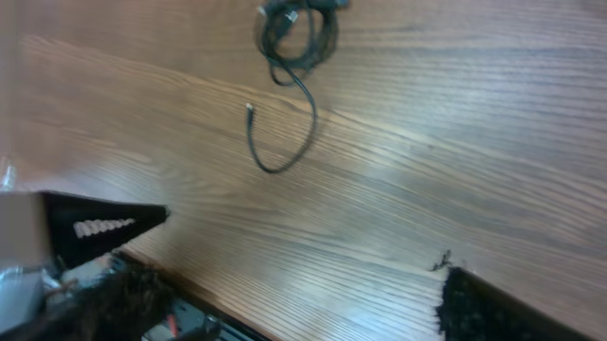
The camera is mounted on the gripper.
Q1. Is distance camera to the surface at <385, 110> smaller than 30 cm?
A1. no

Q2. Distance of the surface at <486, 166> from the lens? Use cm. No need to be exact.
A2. approximately 35 cm

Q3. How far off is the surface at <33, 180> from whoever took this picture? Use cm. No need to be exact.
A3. approximately 72 cm

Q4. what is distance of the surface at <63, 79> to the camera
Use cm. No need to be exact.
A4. approximately 65 cm

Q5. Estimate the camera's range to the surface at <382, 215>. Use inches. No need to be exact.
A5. approximately 16 in

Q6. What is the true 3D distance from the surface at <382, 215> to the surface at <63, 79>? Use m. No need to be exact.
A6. approximately 0.70 m

